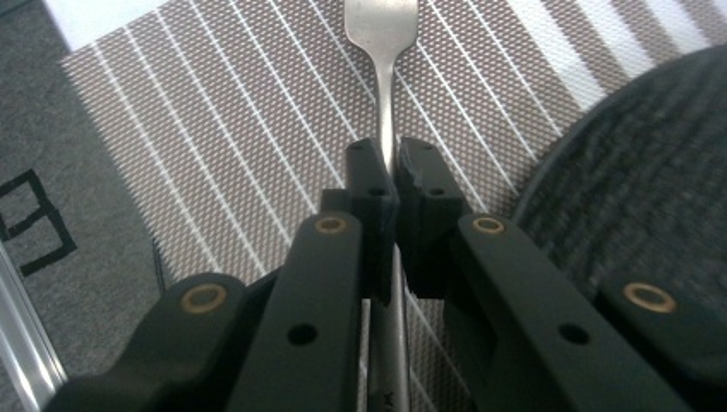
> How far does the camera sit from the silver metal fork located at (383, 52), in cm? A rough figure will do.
Maybe 13 cm.
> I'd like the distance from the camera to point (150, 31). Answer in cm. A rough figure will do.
Somewhere near 13 cm.
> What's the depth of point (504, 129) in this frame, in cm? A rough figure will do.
It's 13 cm away.
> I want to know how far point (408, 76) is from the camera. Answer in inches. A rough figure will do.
Roughly 5 in from the viewpoint.
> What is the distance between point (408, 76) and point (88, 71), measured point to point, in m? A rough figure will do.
About 0.12 m, straight-line.
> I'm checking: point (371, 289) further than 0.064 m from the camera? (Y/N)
Y
